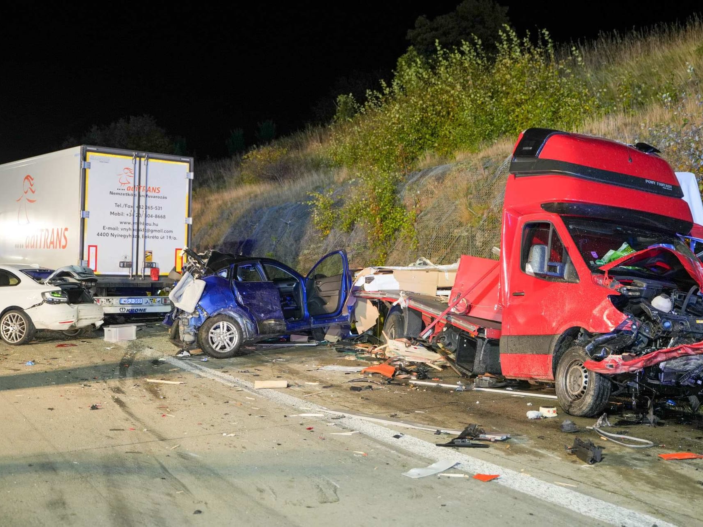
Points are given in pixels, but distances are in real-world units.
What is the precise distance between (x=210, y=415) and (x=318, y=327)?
5362mm

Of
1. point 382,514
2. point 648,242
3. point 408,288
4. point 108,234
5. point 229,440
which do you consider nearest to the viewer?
point 382,514

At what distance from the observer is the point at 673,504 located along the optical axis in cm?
464

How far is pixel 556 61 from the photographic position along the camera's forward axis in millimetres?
26581

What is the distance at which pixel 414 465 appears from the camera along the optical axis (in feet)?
18.0

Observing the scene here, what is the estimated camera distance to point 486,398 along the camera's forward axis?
8291 millimetres

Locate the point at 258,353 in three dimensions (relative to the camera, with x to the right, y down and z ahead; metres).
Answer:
(-1.58, 1.52, 11.73)

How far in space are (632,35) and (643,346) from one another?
21.8 metres

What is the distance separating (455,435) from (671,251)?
2.94 meters

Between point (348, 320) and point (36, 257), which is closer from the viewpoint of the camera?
point (348, 320)

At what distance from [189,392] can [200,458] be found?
2.85 m

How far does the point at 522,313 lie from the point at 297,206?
20.2m

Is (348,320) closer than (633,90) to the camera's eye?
Yes

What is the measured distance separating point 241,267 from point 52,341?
4.03 m

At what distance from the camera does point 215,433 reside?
6451 mm

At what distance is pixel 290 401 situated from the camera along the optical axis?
796cm

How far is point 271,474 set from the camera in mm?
5208

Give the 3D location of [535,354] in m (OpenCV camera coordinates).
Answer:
(2.05, 1.01, 7.64)

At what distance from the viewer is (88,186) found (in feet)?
45.7

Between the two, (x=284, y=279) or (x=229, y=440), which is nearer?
(x=229, y=440)

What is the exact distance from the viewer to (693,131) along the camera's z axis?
1219 centimetres

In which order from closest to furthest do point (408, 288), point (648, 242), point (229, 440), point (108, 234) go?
point (229, 440), point (648, 242), point (408, 288), point (108, 234)

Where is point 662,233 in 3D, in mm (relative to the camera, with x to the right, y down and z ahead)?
(3652, -355, 8007)
